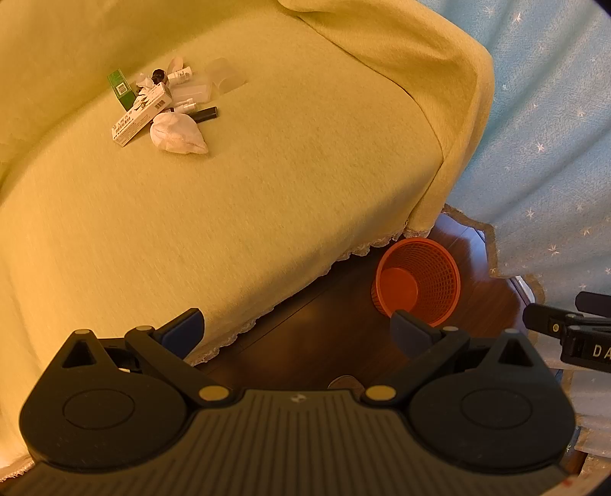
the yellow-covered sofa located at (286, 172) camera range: 16.1 inches.
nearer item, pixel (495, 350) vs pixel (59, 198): Pixel (495, 350).
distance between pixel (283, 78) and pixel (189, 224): 12.5 inches.
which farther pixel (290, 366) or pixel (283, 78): Pixel (290, 366).
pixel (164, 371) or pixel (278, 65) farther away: Pixel (278, 65).
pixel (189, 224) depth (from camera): 15.1 inches.
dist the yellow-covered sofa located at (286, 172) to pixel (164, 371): 14.5 inches.
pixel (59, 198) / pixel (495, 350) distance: 24.2 inches.
